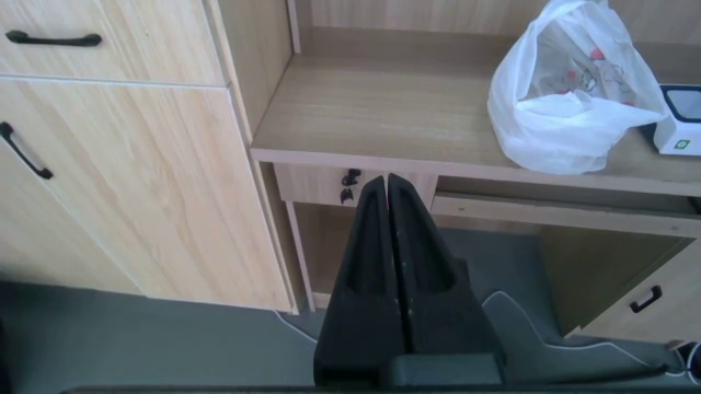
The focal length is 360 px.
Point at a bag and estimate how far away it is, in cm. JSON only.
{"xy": [541, 107], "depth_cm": 51.0}
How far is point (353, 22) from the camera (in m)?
0.852
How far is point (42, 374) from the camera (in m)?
1.036
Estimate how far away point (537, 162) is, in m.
0.549
